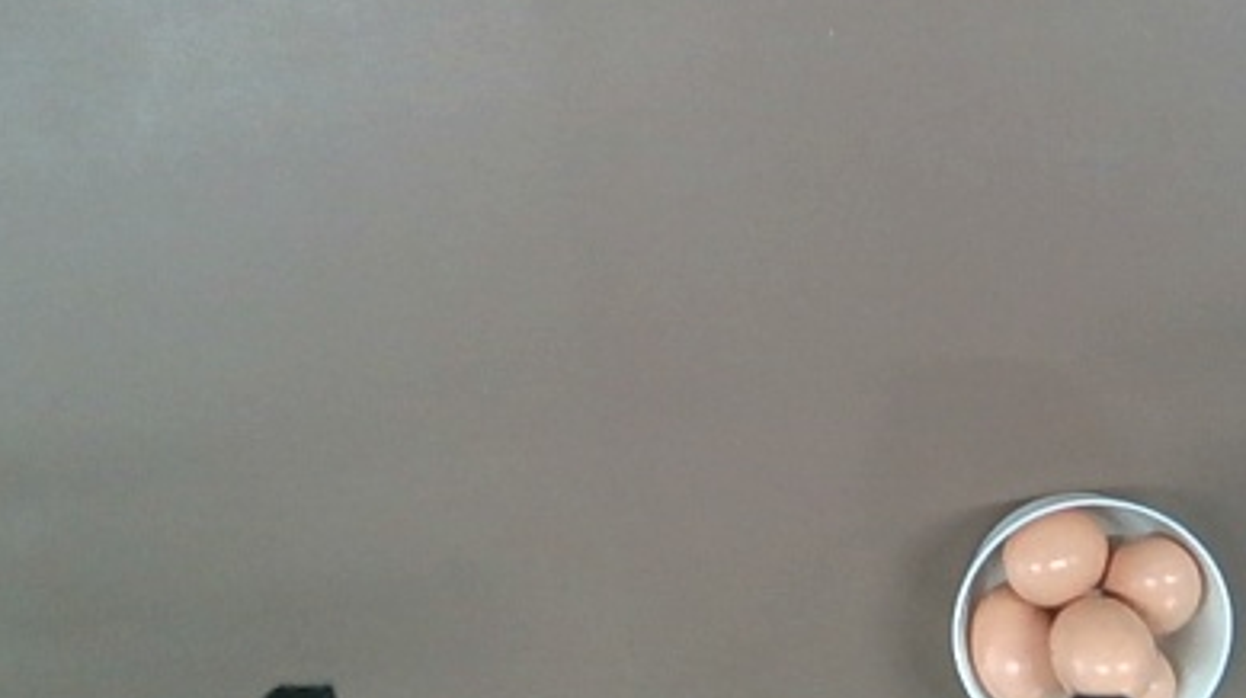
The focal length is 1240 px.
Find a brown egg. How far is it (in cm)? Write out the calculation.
Location: (1055, 561)
Edges: (1009, 582), (1104, 535)
Span in pixels = sqrt((1104 - 1009)^2 + (582 - 535)^2) = 106 px
Actual span: about 4.6 cm
Depth = focal length * actual span / span in pixels = 1240 * 4.6 / 106 = 53.8 cm
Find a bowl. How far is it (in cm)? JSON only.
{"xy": [1196, 651], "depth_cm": 53.8}
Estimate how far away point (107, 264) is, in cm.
56.5
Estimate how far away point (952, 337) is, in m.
0.558
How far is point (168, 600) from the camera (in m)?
0.588
